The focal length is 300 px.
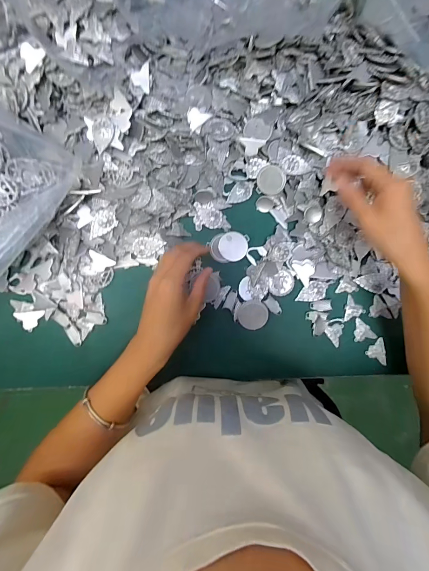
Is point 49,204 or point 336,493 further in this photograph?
point 49,204

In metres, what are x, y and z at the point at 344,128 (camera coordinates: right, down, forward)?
(0.176, -0.213, 0.377)

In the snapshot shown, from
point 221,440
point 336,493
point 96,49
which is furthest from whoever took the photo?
point 96,49

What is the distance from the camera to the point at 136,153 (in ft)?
1.26

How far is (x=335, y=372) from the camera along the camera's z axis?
412mm

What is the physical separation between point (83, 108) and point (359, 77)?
0.36 m

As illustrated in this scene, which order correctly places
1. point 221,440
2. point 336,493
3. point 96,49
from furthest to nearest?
point 96,49 → point 221,440 → point 336,493

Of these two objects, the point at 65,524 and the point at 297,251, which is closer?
the point at 65,524

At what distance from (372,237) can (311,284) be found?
13.2 centimetres

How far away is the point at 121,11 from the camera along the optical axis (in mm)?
345

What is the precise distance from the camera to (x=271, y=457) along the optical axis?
22.7 centimetres

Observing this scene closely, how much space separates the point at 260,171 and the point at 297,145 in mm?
63

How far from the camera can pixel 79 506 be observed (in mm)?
218

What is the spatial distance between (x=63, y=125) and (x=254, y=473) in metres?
0.43

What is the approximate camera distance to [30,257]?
0.41m

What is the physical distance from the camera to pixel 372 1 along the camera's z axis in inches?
13.18

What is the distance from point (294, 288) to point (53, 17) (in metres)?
0.44

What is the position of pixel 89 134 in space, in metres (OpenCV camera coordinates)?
(-0.157, -0.191, 0.361)

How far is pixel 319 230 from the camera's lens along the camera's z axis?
399 mm

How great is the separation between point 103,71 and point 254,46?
204 mm

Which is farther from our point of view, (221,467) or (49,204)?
(49,204)

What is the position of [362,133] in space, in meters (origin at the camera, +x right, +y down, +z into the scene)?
(0.204, -0.211, 0.384)

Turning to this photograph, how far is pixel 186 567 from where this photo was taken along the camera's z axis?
178mm
